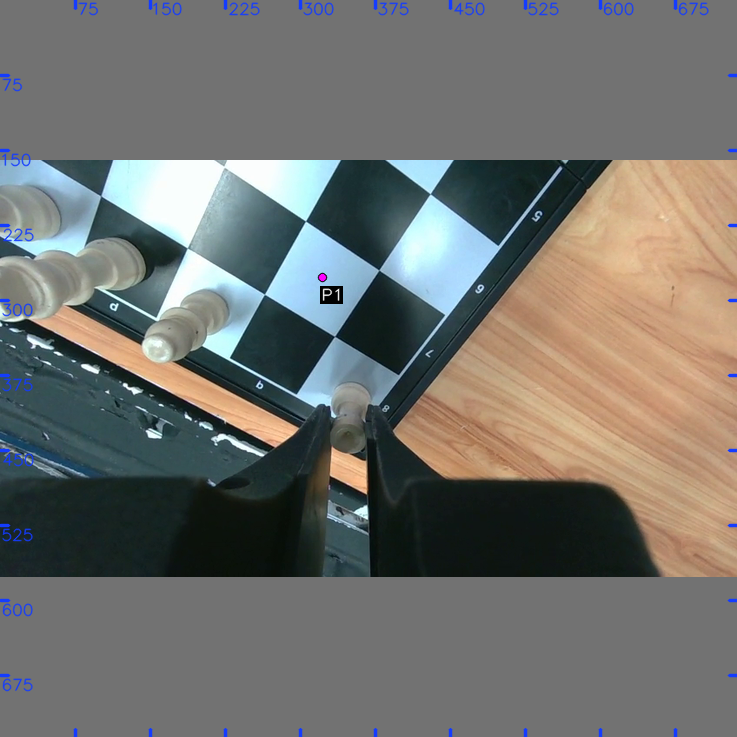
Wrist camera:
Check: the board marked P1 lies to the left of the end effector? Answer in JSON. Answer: {"estimate": true}
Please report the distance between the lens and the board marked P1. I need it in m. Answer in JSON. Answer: {"estimate_m": 0.140}
